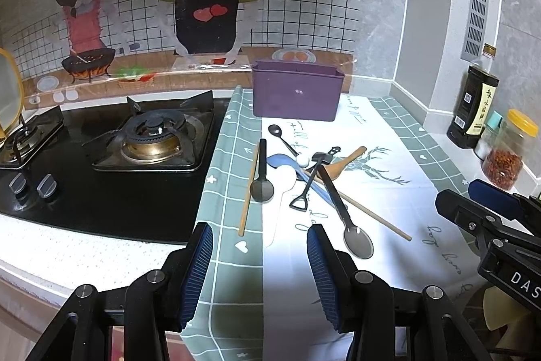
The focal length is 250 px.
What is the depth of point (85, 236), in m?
0.26
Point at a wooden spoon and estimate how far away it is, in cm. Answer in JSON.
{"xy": [334, 169], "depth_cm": 38.3}
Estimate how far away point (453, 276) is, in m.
0.22
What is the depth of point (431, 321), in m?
0.05
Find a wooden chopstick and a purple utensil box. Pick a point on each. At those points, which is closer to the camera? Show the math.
Wooden chopstick: pixel (247, 197), depth ≈ 33.1 cm
Purple utensil box: pixel (287, 89), depth ≈ 48.5 cm
Comparison: 33.1 < 48.5
Answer: wooden chopstick
